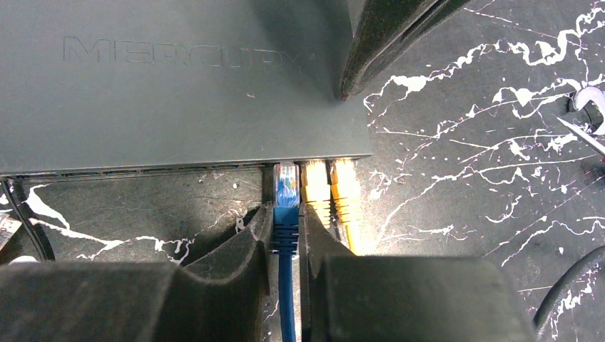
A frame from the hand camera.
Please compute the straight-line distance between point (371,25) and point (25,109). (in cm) 13.0 cm
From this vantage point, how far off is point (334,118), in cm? 15.6 cm
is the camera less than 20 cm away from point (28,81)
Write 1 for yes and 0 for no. 1
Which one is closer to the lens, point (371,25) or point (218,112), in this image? point (371,25)
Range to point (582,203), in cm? 24.6 cm
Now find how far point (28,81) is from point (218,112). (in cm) 7.0 cm
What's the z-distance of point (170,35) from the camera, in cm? 13.6 cm
